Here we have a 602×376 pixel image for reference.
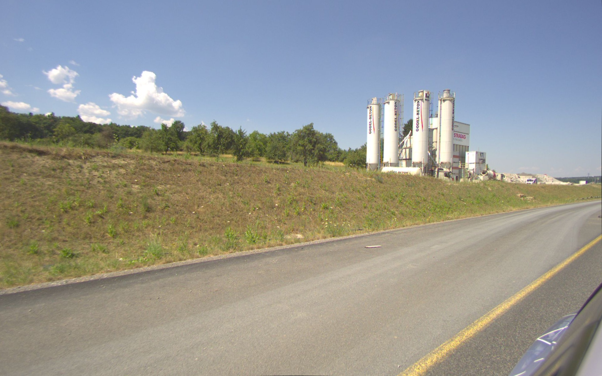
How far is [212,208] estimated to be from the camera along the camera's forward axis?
11.2 metres

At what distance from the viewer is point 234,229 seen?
402 inches

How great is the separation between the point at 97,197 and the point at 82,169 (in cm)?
150

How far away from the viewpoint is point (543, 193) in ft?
142

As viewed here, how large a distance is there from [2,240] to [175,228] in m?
3.87

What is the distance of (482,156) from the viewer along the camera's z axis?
79.0 m

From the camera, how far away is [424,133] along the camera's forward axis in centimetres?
5868

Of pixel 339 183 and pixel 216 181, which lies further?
pixel 339 183

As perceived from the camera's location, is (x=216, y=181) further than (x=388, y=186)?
No

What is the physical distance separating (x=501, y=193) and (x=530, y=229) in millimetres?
24337

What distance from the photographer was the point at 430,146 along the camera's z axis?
6872 cm

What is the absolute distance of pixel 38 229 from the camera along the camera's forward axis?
779cm

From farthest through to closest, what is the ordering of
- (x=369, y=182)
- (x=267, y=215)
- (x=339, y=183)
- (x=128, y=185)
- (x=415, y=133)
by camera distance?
(x=415, y=133) > (x=369, y=182) > (x=339, y=183) > (x=267, y=215) > (x=128, y=185)

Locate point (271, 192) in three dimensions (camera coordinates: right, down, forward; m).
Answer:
(-1.11, 0.37, 13.86)

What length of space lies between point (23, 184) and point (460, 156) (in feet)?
262

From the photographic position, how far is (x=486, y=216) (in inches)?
649

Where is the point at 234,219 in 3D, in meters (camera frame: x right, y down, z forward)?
(-2.24, 1.20, 11.11)

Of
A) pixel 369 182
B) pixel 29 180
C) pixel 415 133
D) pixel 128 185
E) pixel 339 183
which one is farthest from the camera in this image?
pixel 415 133

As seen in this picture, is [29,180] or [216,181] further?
[216,181]

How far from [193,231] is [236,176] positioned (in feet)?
14.7

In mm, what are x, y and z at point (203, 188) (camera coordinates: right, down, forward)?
(-3647, 168, 12158)

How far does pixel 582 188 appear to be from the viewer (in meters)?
66.5

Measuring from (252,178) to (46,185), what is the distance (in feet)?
24.3
